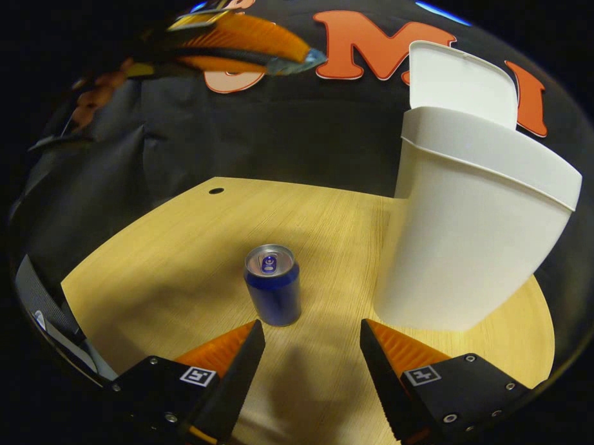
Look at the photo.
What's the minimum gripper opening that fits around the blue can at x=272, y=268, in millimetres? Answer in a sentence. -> The width across the blue can at x=272, y=268 works out to 55 millimetres.
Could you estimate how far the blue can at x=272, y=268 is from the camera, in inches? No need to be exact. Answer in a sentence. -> Along the camera's viewing axis, the blue can at x=272, y=268 is 8 inches out.
